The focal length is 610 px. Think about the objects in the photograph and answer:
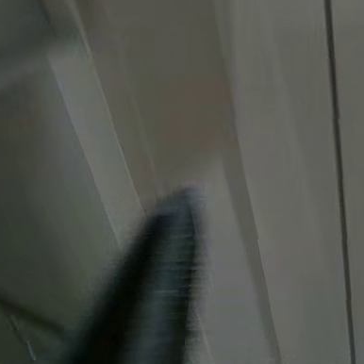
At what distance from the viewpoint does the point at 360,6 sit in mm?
254

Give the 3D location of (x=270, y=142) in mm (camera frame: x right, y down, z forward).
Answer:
(49, -22, 342)

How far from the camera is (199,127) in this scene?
0.343 meters

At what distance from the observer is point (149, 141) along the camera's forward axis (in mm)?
328

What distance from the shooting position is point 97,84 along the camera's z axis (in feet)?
0.988

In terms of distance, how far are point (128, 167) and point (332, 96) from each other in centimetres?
10.9

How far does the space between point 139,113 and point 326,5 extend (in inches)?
4.18

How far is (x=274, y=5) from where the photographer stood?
0.939 feet

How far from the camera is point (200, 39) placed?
321 mm

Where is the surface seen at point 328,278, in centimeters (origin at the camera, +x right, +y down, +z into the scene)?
(9.0, 6.0, 37.2)

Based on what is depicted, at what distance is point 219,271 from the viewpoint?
398 millimetres

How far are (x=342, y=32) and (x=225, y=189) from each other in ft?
0.438

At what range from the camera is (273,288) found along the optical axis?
0.421 meters

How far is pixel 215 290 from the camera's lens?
0.402m

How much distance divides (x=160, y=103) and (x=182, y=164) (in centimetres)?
3.8

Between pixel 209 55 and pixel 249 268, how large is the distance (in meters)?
0.150

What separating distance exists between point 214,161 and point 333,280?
104 mm

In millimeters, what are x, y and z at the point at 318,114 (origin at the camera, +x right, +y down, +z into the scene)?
(68, -34, 304)
